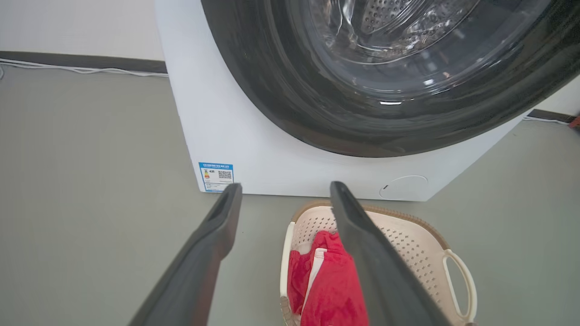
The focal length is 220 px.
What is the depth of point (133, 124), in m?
0.708
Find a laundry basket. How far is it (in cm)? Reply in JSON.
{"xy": [415, 239], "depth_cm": 43.9}
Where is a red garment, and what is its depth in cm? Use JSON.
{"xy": [335, 308], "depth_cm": 37.7}
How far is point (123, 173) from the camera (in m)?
0.593
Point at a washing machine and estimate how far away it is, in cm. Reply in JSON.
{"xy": [363, 93], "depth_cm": 34.1}
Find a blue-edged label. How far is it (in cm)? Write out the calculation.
Pixel: (216, 172)
Edges: (201, 177), (233, 177)
Apparent size = 233 − 201 = 32 px
Physical size ≈ 7.6 cm
Depth = focal length × physical size / apparent size = 220 × 7.6 / 32 = 52.2 cm
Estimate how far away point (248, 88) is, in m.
0.308
